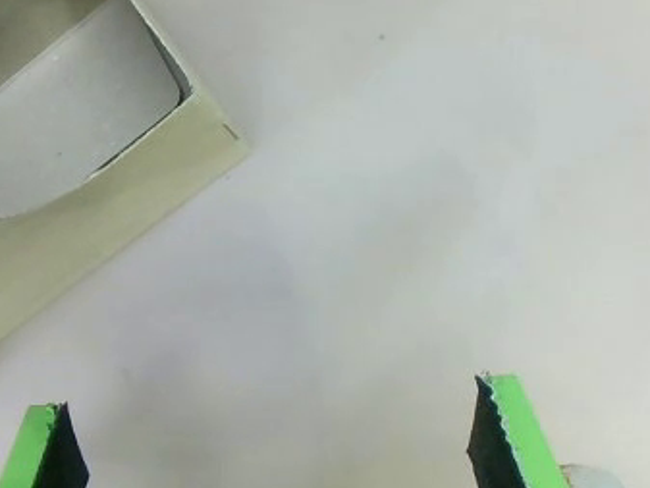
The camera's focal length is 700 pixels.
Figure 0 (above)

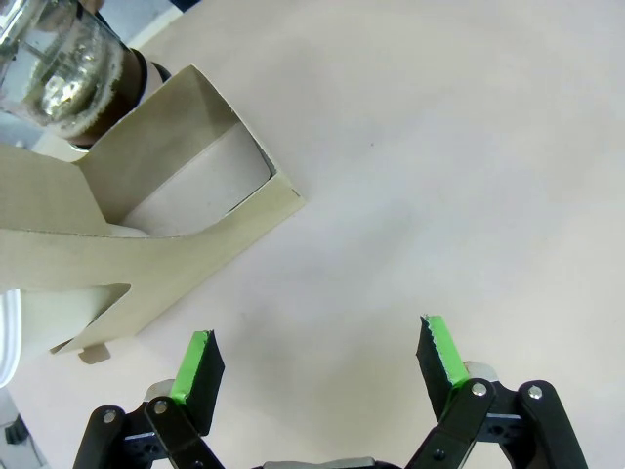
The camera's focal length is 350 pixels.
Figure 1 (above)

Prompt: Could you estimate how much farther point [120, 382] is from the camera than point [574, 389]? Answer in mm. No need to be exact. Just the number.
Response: 56

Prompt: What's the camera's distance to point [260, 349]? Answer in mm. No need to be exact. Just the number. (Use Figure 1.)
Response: 245

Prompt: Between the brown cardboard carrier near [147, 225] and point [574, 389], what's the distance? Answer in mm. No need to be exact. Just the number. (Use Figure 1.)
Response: 367

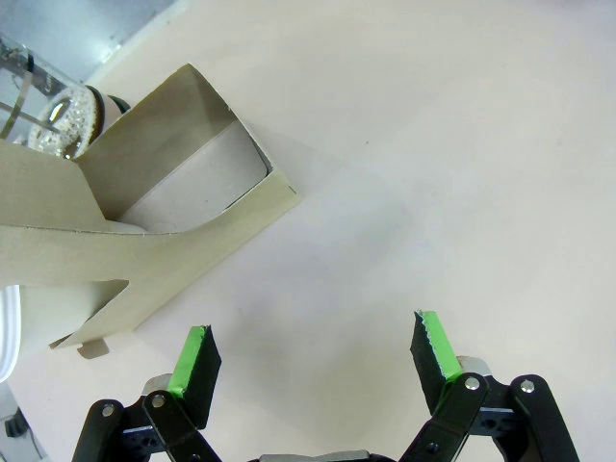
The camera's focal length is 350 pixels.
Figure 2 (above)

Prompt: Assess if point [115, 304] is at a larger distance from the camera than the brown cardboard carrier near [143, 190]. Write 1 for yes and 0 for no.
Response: 0

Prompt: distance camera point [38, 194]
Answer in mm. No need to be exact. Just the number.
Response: 126

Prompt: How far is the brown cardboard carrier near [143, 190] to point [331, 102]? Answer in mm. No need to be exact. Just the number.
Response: 164

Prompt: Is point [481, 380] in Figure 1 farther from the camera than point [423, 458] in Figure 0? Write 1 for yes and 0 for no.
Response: 0

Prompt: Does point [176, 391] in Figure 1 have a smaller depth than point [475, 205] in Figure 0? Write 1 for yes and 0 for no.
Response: 1

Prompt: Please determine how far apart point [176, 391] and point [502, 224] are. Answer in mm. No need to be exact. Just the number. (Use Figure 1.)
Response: 226

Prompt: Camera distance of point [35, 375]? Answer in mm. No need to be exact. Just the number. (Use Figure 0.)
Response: 246

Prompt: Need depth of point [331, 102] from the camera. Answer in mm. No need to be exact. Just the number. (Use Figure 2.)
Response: 251

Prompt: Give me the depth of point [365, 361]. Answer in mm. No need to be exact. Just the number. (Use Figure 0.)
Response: 239

